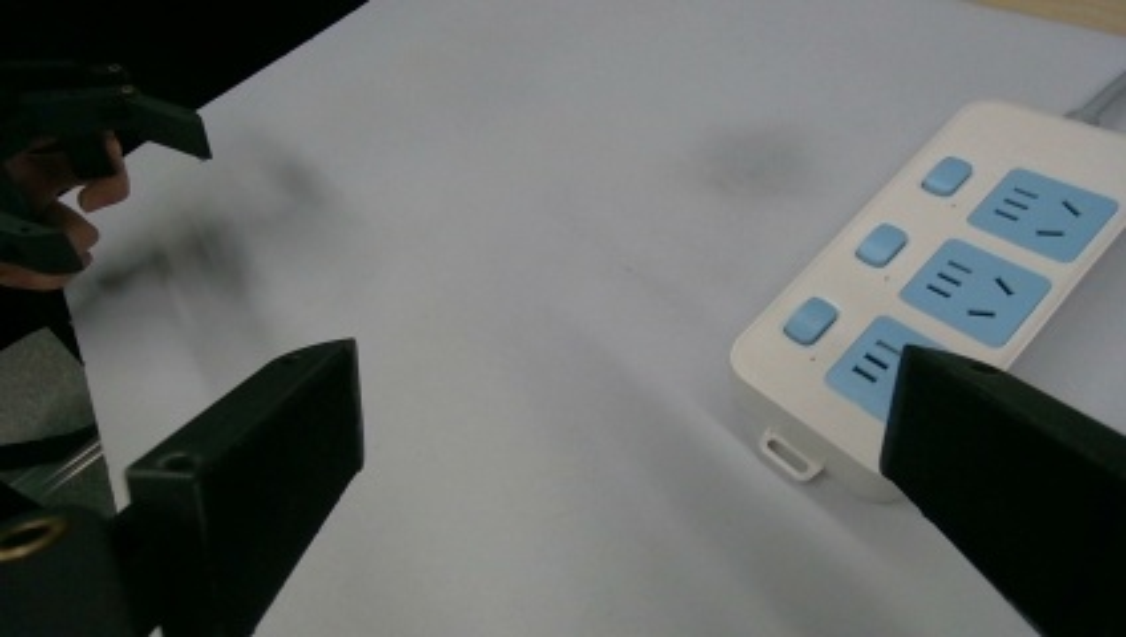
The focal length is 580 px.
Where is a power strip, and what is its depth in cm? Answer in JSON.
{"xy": [949, 272], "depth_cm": 19.9}
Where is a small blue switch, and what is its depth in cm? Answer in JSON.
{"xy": [811, 319], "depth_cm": 20.2}
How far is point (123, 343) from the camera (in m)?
0.348
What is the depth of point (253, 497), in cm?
6.5
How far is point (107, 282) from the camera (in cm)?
38.6
